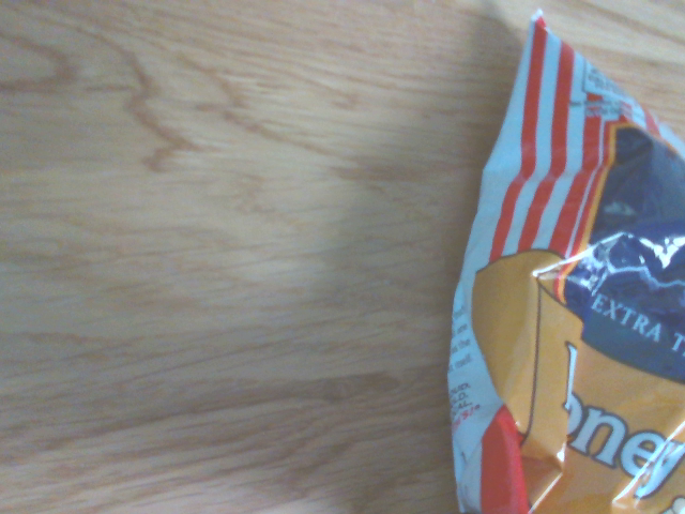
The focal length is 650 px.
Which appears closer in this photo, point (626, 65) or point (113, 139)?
point (113, 139)

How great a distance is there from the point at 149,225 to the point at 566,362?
10.6cm

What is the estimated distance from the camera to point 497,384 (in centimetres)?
16.2

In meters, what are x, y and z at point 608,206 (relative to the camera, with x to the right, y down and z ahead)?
(0.065, -0.011, 0.162)

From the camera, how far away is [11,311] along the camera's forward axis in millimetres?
143

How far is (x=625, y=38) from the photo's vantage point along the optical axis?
10.10 inches

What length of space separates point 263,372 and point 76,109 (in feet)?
0.257

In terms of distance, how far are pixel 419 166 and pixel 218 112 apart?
2.52 inches

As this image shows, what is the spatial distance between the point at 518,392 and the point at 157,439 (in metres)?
0.087

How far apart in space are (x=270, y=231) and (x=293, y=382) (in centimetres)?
4.1

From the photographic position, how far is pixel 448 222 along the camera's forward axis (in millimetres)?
202

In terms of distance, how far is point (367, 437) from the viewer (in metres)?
0.180

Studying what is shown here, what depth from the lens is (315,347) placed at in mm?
177

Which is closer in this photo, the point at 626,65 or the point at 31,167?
the point at 31,167

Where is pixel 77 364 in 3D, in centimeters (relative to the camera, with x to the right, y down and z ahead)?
(-6.0, 2.6, 14.8)

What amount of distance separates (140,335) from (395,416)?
0.246ft

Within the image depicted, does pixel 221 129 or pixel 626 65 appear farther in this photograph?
pixel 626 65

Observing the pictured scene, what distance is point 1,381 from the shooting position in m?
0.140

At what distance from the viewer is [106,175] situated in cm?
15.5

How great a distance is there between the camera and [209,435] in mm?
160

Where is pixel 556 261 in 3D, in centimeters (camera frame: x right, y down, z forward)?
(5.3, 0.3, 16.3)
